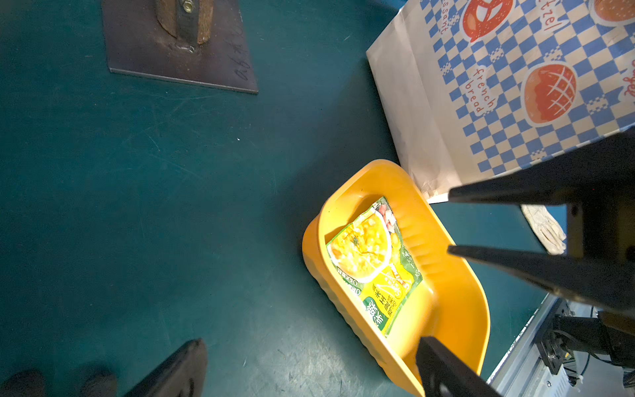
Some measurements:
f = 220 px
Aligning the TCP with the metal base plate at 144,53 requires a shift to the left.
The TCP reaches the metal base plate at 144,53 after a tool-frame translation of 16.6 centimeters to the left, 11.8 centimeters up and 19.6 centimeters forward.
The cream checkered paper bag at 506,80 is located 33.2 centimeters from the end effector's fingertips.
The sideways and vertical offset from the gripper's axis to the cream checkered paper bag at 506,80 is 22.1 centimeters to the right and 9.7 centimeters up.
